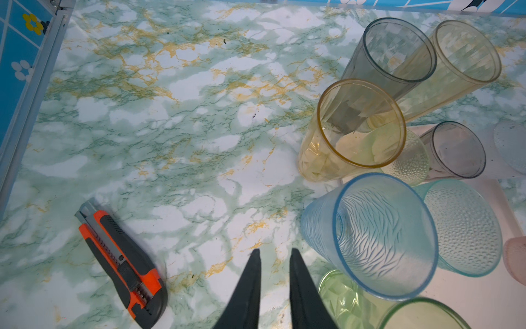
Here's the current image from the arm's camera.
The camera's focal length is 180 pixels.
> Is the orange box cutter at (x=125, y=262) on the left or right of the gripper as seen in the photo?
Left.
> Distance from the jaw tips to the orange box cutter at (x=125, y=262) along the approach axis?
8.0 centimeters.
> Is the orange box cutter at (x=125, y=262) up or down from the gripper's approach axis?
Down.
